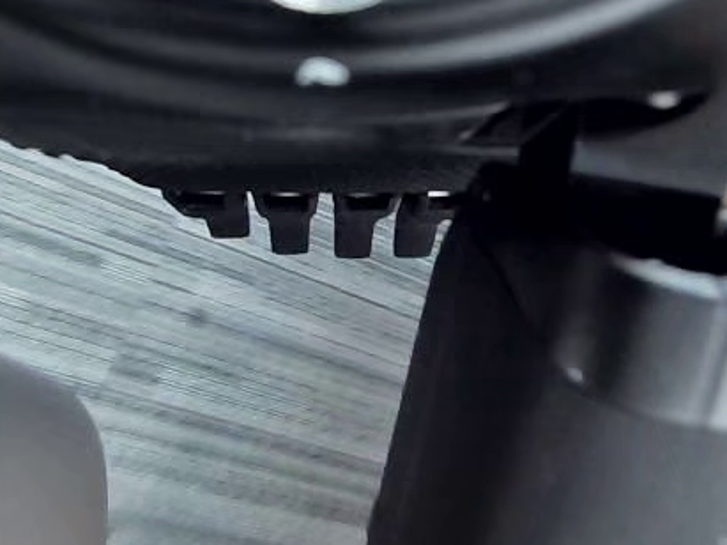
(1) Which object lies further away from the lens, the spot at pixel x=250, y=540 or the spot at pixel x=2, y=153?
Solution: The spot at pixel x=250, y=540
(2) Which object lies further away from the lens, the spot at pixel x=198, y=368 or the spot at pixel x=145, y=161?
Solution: The spot at pixel x=198, y=368
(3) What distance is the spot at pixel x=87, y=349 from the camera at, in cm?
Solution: 54.0 cm
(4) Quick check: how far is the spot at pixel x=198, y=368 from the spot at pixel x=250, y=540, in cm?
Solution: 20.4 cm
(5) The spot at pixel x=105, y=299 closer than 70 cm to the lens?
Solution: Yes
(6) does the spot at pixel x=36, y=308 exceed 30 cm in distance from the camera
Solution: Yes
